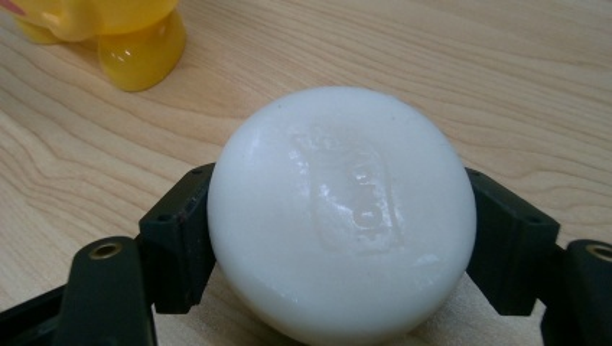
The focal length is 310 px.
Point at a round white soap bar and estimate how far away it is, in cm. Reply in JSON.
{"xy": [342, 211], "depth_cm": 7.0}
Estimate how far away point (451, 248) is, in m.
0.068
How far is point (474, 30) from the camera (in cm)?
15.6
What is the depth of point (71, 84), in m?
0.141
